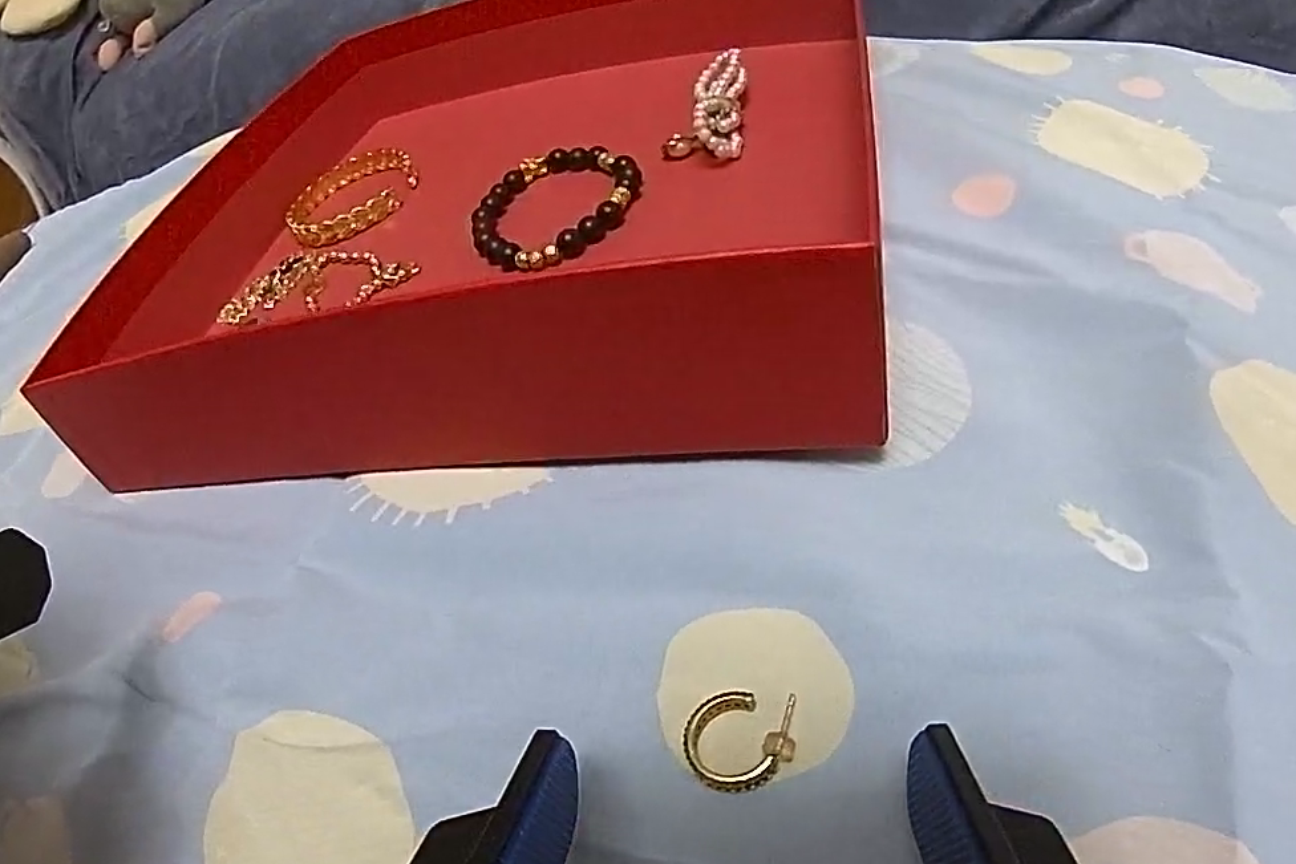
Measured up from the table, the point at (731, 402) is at 19 millimetres.
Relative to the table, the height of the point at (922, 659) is 0 millimetres.
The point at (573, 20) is 28 millimetres above the table.
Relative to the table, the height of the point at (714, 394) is 22 millimetres.
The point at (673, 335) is 36 millimetres above the table.
